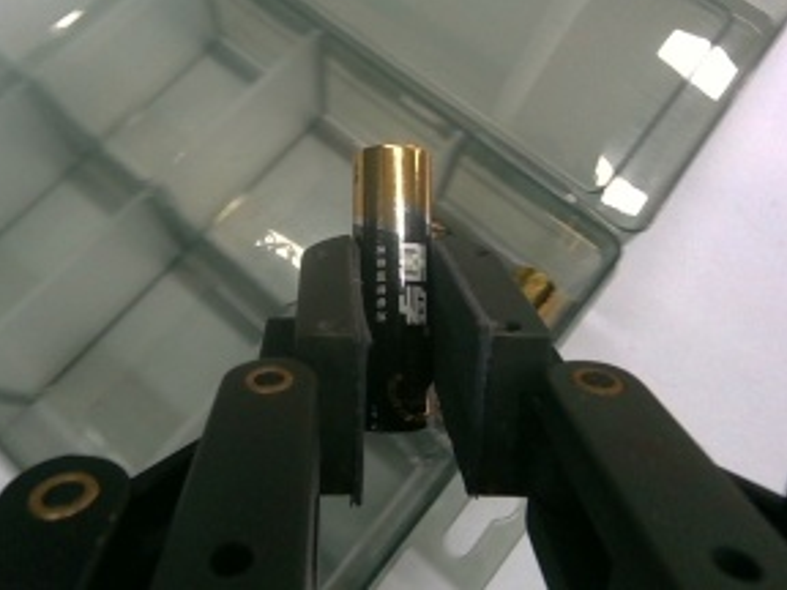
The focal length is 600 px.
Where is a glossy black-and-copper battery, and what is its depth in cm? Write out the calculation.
Pixel: (392, 167)
Edges: (392, 146), (392, 430)
Apparent size = 430 − 146 = 284 px
Actual size ≈ 4.6 cm
Distance from the camera = focal length × actual size / apparent size = 600 × 4.6 / 284 = 9.7 cm
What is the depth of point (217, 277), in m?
0.18
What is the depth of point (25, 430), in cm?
16.8
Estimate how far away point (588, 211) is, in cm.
14.6
